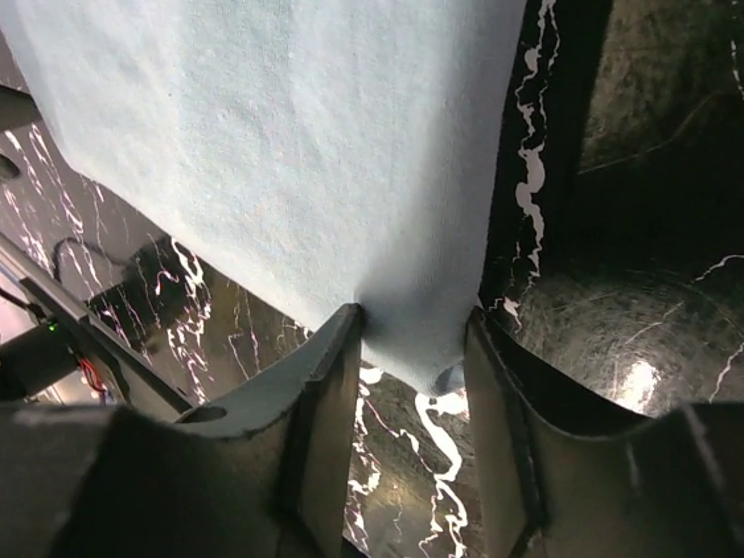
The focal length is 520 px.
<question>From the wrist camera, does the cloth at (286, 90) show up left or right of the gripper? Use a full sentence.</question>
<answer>To reach the cloth at (286, 90), the hand has to go left.</answer>
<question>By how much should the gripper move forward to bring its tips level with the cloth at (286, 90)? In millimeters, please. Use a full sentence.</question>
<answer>Ignoring sideways offset, the cloth at (286, 90) is ahead of the fingertips along the tool axis by 41 mm.</answer>
